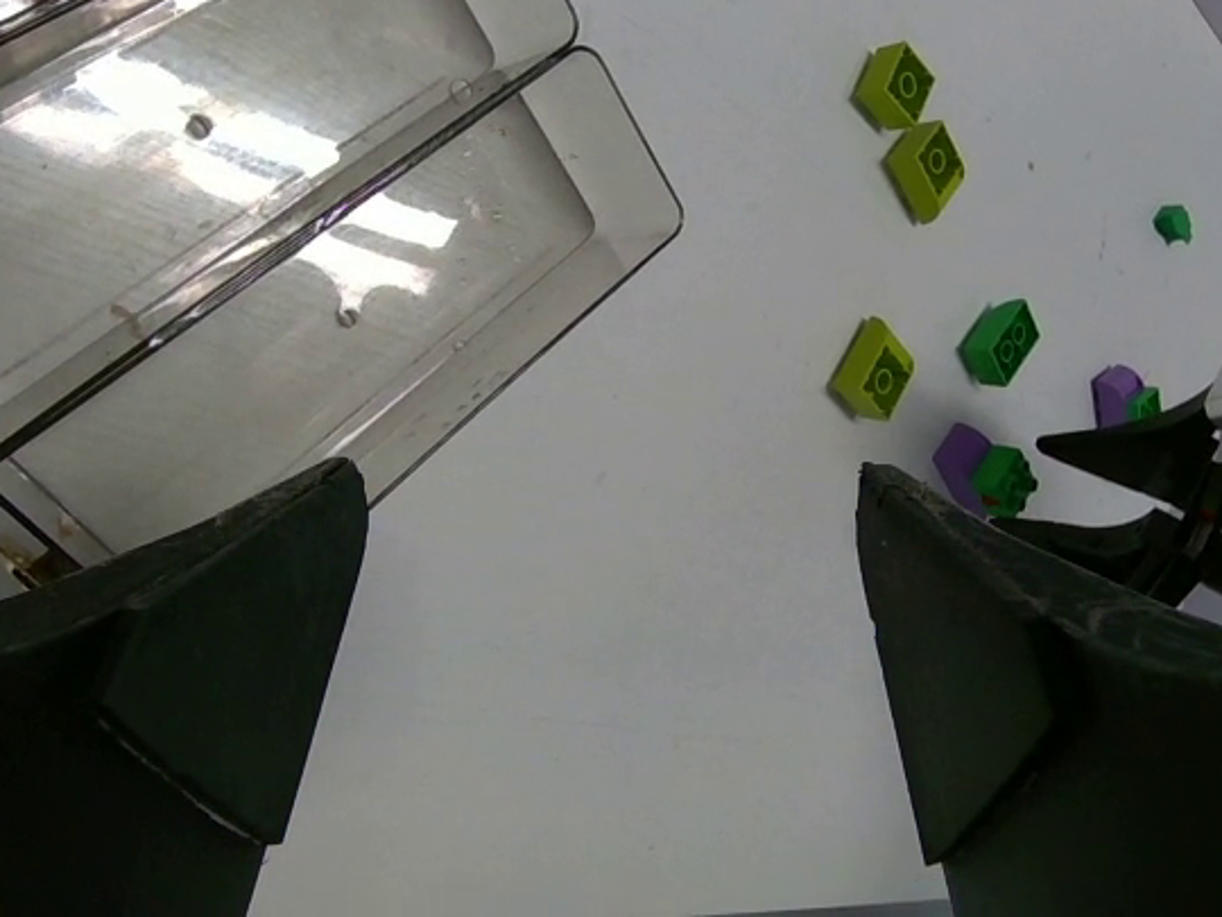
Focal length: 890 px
Q: Would turning the camera to the left make the small green four-stud square brick at (x=1005, y=485) drift toward the edge of the frame?
A: Yes.
Q: Would turning the camera left reduce the error in centring the small green four-stud square brick at (x=1005, y=485)?
A: No.
